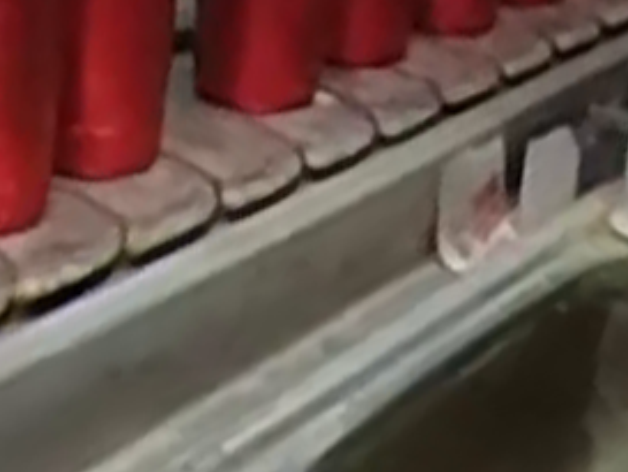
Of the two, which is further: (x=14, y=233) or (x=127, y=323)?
(x=14, y=233)

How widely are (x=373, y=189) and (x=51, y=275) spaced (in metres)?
0.198

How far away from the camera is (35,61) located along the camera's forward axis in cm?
83.4

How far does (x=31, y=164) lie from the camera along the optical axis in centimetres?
84.8

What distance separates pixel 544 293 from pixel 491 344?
0.050 m

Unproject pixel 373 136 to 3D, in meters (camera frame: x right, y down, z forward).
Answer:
(0.034, -0.056, 1.015)

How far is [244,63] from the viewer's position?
102.0 centimetres

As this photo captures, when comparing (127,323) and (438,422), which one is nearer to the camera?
(127,323)

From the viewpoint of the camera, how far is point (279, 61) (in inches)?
39.88

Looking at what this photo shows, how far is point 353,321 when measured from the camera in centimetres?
95.5

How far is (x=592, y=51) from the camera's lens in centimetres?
117.1

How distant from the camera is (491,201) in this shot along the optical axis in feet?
3.297

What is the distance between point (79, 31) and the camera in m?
0.872

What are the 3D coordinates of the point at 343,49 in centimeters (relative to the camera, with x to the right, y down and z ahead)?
(1.8, -11.5, 110.6)

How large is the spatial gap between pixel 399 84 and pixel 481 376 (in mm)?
288

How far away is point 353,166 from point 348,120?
6.8 cm

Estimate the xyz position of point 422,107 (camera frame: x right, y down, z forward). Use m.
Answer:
(0.064, -0.076, 1.060)

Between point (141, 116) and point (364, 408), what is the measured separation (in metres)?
0.236

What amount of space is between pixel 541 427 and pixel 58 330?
0.295 m

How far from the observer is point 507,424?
883 mm
